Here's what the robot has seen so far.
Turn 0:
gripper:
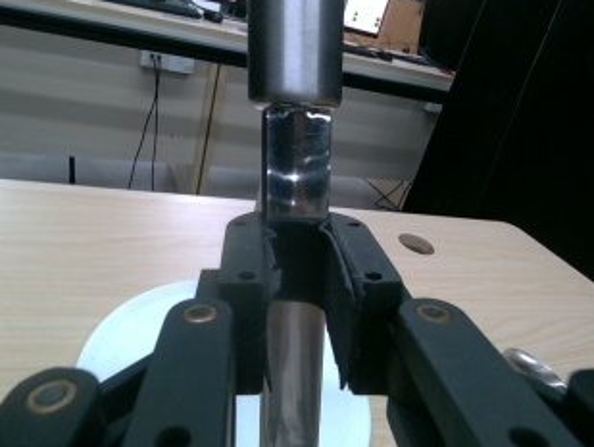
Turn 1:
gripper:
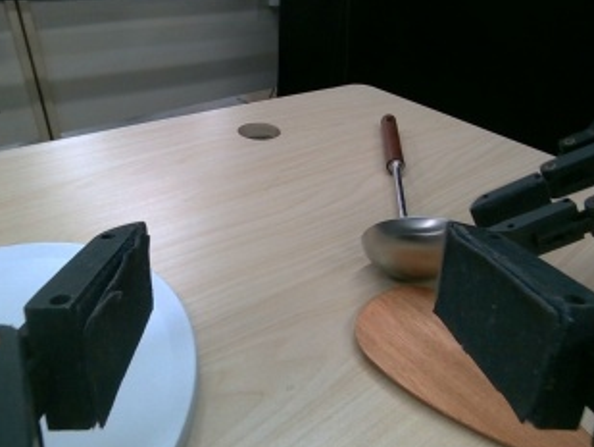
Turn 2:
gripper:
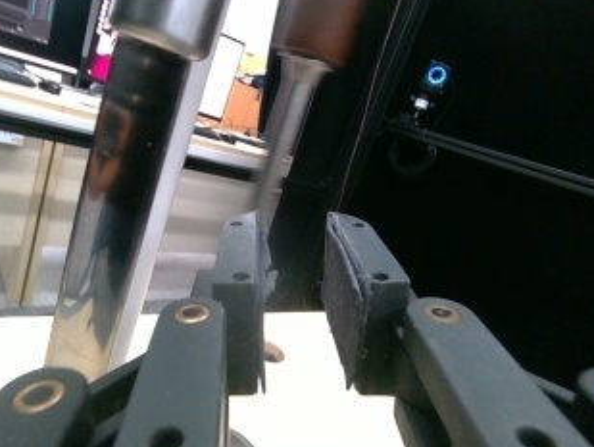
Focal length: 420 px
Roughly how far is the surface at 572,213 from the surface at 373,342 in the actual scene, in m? 1.234
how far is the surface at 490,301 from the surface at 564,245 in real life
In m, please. 0.236
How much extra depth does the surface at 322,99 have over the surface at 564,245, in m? 0.265
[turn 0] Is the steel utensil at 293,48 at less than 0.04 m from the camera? no
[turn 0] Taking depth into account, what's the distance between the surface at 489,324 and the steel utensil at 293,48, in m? 0.448
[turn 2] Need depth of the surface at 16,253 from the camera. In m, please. 1.350
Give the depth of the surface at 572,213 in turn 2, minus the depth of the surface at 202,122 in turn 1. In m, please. 0.626
